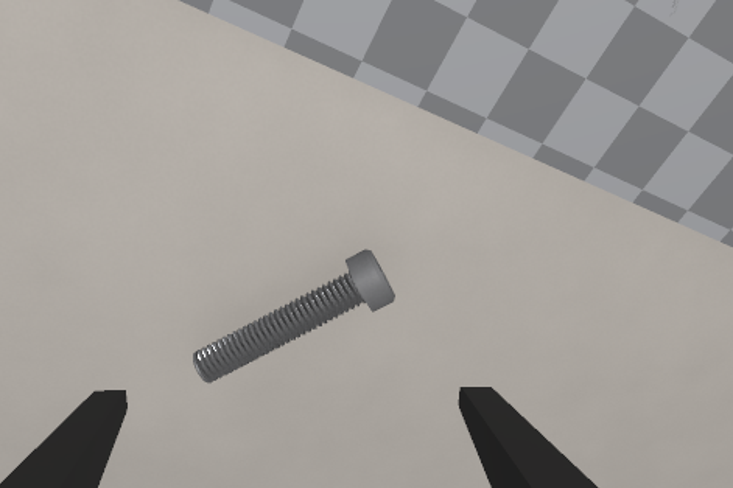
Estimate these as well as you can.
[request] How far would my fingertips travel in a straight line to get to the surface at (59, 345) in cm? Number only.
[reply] 6.9
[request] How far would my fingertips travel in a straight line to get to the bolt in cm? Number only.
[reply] 2.4
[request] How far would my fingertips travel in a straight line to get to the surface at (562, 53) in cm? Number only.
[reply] 9.9
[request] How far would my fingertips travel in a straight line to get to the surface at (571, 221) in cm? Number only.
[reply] 9.1
